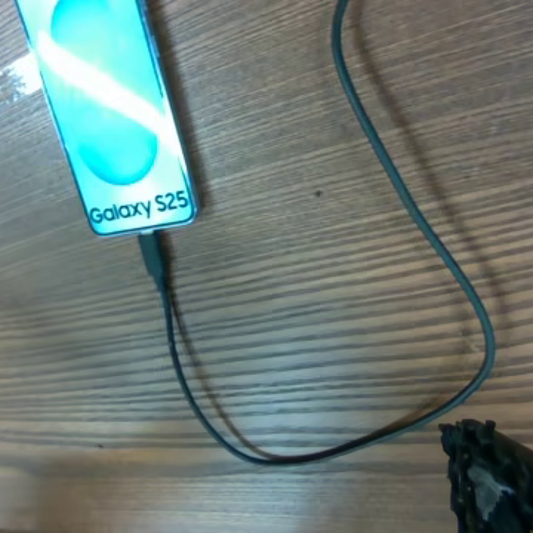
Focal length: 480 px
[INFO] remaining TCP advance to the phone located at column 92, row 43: 7in
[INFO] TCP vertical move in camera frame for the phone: up
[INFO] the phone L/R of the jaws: left
